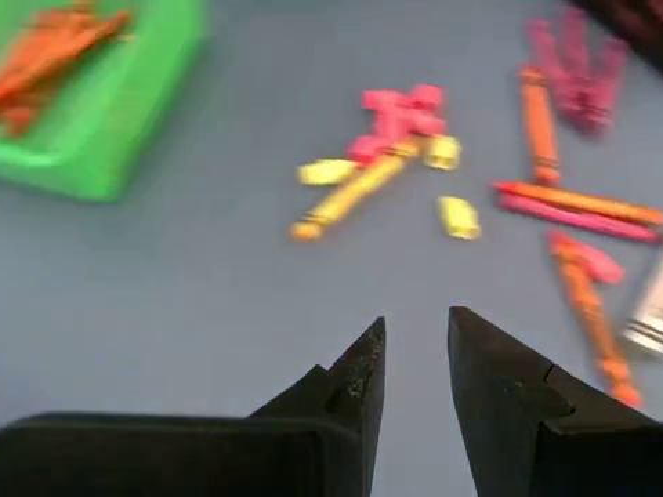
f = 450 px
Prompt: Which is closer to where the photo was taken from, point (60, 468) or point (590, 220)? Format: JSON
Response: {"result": "point (60, 468)"}

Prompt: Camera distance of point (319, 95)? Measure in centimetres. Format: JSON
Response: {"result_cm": 26.5}

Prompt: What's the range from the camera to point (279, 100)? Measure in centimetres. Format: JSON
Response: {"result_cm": 26.3}

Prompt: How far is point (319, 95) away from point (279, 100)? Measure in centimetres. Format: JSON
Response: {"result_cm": 2.4}

